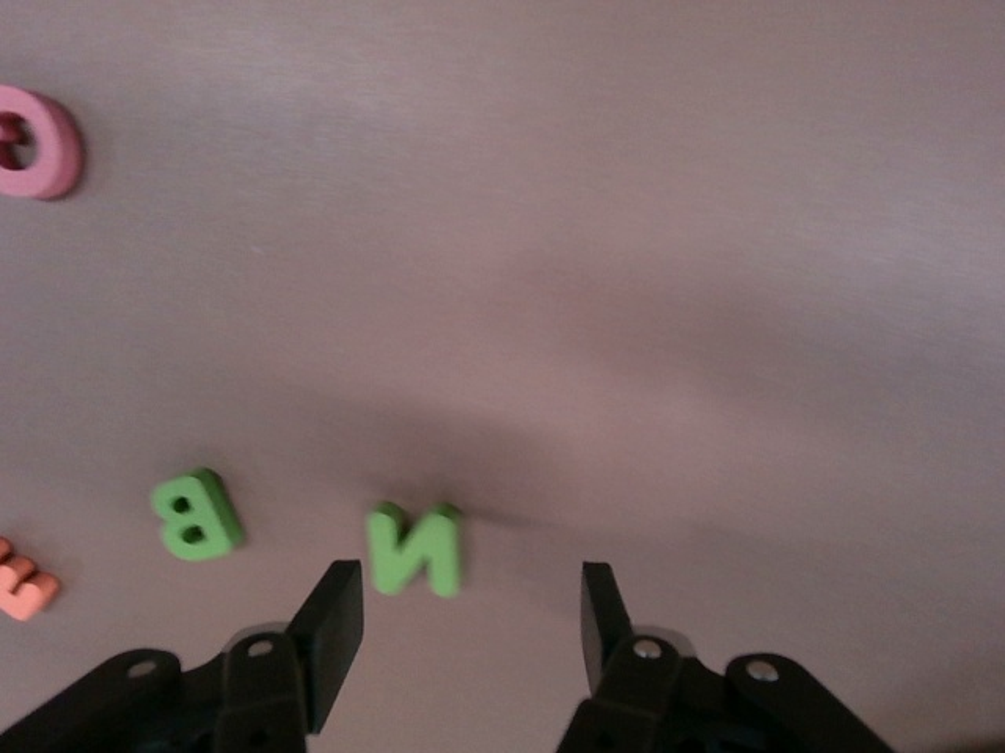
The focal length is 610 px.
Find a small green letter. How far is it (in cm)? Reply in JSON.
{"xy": [200, 529], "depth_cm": 22.2}
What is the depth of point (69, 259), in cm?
20.3
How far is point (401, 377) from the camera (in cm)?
20.0
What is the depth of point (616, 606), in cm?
13.4
